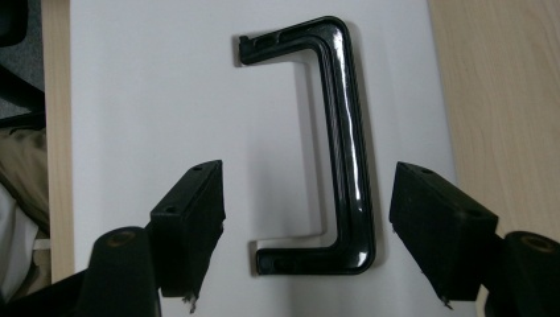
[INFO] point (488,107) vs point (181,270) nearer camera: Point (181,270).
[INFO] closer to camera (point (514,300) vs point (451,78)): Point (514,300).
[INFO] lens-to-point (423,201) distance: 80 millimetres.
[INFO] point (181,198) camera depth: 71 millimetres.
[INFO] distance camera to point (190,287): 71 millimetres.
